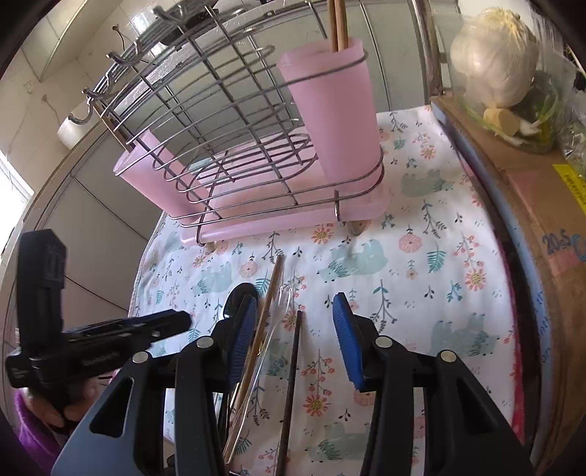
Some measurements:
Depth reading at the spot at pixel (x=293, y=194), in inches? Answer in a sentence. Its depth is about 7.9 inches.
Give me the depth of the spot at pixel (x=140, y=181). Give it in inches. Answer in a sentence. I'd estimate 7.7 inches.
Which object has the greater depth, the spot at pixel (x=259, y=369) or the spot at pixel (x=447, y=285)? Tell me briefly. The spot at pixel (x=259, y=369).
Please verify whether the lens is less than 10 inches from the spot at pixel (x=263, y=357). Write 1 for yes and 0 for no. 1
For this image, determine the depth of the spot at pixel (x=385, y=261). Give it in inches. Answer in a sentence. The spot at pixel (x=385, y=261) sits about 7.7 inches away.
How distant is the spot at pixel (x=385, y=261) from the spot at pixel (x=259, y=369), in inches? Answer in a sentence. It's about 6.1 inches.
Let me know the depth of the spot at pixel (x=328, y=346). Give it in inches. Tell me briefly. 6.9 inches from the camera.
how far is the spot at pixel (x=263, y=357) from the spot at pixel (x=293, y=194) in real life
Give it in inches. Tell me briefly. Close to 6.0 inches.
